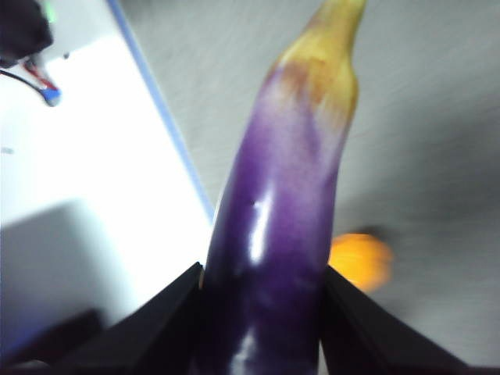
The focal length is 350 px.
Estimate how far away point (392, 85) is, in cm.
28.3
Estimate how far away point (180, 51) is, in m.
0.302
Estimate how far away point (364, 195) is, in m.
0.298
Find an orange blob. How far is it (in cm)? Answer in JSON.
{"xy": [359, 262], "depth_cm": 27.1}
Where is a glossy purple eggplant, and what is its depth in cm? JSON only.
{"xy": [273, 235], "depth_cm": 8.8}
